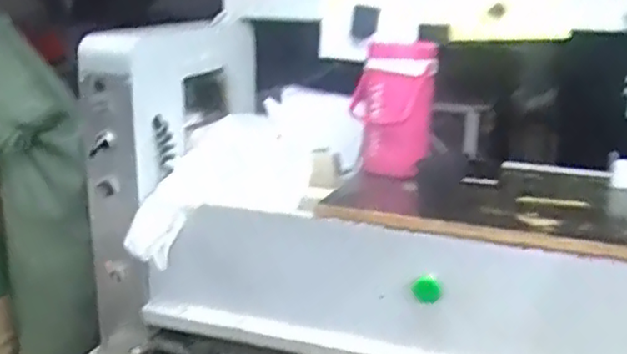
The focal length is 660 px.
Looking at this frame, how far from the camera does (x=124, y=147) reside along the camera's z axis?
1081 mm

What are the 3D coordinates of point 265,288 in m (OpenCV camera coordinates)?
(-0.077, 0.179, 1.071)

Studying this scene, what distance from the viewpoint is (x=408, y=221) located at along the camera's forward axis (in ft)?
3.079

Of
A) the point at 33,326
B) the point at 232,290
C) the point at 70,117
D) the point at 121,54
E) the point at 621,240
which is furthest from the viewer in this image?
the point at 33,326

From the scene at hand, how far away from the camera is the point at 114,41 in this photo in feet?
3.326

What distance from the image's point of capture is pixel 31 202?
1.590 metres

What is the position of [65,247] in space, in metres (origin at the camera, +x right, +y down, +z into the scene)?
(-0.581, 0.165, 1.558)

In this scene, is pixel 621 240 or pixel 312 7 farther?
pixel 312 7

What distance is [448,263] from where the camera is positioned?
37.13 inches

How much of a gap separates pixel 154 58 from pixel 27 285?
90.8 cm

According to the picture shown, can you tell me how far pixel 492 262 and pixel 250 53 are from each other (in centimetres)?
65.9

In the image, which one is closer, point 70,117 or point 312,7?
point 312,7

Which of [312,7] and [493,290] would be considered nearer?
[493,290]

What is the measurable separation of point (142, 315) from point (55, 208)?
0.530 m

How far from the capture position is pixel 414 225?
0.940m

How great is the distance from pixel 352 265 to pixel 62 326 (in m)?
1.020

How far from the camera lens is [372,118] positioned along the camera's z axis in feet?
3.714

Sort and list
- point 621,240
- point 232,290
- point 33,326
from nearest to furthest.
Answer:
1. point 621,240
2. point 232,290
3. point 33,326

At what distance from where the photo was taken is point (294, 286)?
1.058 meters

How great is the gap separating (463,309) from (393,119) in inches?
13.25

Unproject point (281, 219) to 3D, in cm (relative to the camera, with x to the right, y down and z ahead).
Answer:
(-4.9, 6.5, 100.6)

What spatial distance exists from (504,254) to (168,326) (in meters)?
0.589

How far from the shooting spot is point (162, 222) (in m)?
1.071
